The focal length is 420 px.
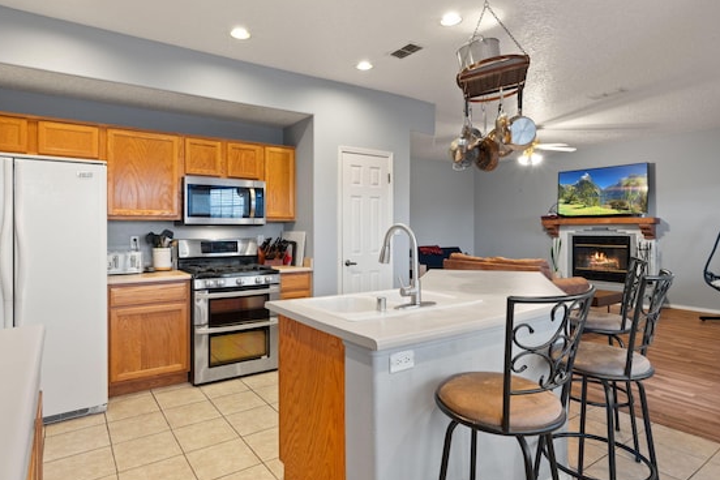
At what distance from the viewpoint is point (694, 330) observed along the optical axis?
5400mm

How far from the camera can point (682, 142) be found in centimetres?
665

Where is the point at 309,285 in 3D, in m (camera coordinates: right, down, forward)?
(-0.50, 0.44, 4.10)

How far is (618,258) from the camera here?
7.34 m

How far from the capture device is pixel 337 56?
3594 mm

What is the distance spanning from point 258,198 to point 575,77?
3.33 metres

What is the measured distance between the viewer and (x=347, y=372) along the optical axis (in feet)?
5.13

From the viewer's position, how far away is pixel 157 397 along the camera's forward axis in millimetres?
3223

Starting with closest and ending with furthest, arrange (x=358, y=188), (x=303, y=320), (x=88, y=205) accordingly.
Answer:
(x=303, y=320) → (x=88, y=205) → (x=358, y=188)

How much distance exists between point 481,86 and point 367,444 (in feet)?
6.91

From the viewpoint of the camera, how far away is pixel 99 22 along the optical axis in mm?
2892

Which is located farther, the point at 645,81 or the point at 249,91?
the point at 645,81

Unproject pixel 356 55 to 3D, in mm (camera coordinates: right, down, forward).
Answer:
(-34, -1579, 3577)

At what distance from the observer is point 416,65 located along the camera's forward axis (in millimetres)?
3847

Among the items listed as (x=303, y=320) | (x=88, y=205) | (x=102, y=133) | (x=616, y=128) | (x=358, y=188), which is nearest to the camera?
(x=303, y=320)

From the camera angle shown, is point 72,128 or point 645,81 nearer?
point 72,128

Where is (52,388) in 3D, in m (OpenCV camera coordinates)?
(-2.05, 0.99, 2.71)

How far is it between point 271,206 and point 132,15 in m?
2.00

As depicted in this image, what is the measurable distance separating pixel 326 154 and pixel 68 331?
260 cm

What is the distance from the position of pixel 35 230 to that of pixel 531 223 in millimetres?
8080

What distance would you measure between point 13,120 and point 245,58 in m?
1.84

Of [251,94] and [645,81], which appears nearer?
[251,94]

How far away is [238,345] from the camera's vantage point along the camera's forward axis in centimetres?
362
